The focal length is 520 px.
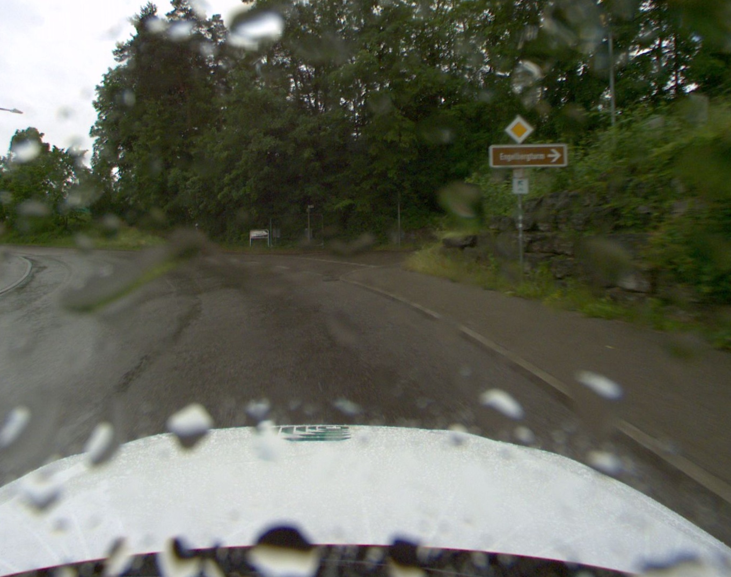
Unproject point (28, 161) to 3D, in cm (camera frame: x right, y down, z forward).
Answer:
(-3582, -1311, 4986)

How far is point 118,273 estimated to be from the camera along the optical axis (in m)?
17.0

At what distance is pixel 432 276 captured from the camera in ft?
47.2

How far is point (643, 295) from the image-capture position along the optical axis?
7.94m

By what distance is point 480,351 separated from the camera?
6.61m

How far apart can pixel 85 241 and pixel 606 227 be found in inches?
1677

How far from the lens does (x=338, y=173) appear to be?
3023 cm

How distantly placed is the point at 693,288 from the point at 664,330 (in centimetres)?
65

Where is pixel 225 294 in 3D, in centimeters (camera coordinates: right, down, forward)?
(-333, 14, 1187)

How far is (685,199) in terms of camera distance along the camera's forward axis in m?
7.41

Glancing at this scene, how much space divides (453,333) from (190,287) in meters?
8.23

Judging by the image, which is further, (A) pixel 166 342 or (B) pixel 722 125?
(B) pixel 722 125

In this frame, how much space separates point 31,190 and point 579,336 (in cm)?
5106

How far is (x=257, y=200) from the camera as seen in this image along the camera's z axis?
30994 mm

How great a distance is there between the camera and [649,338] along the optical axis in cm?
682

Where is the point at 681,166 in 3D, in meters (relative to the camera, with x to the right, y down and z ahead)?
(4.25, -1.69, 7.64)

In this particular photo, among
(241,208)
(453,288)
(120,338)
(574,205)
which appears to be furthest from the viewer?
(241,208)

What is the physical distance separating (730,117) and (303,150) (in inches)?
907

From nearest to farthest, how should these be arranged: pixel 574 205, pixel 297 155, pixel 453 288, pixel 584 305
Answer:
pixel 584 305, pixel 574 205, pixel 453 288, pixel 297 155

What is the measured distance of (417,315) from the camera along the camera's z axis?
30.7 feet

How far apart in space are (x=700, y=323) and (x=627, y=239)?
194 centimetres

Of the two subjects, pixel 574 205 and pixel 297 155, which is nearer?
pixel 574 205

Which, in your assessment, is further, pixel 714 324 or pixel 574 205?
pixel 574 205
